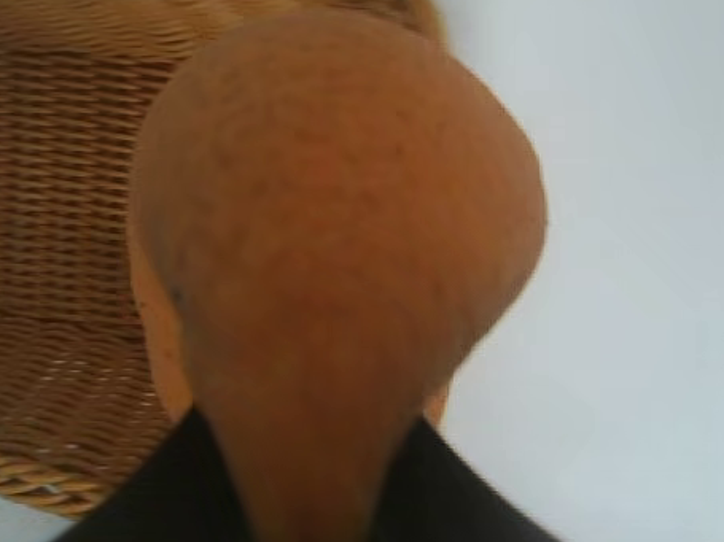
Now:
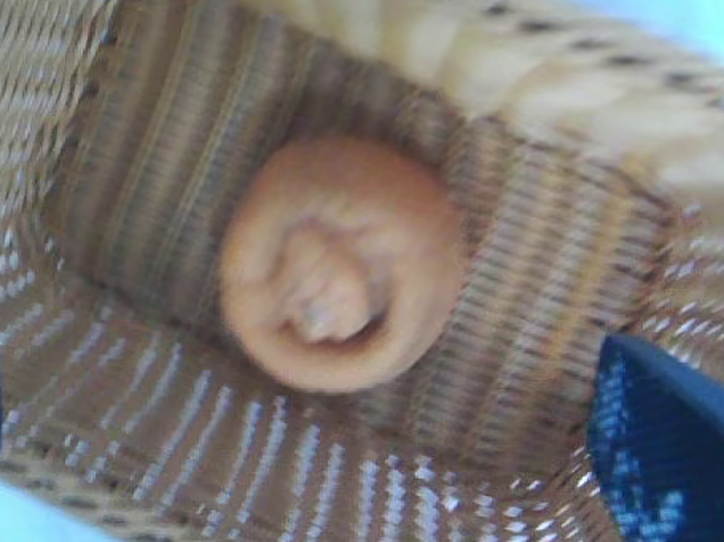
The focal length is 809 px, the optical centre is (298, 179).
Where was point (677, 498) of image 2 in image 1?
on the gripper
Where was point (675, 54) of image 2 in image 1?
out of view
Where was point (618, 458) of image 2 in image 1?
on the gripper
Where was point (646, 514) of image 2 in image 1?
on the gripper
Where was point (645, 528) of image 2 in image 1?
on the gripper
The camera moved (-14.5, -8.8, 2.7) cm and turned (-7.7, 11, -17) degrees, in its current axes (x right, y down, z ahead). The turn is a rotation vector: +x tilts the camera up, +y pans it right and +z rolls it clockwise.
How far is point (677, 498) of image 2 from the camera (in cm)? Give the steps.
Match in image 1: it moves with the camera, so can't triangulate
Depth ≈ 9.9 cm
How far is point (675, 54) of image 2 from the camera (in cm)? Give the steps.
Match in image 1: out of view, so can't triangulate
Depth ≈ 20.2 cm
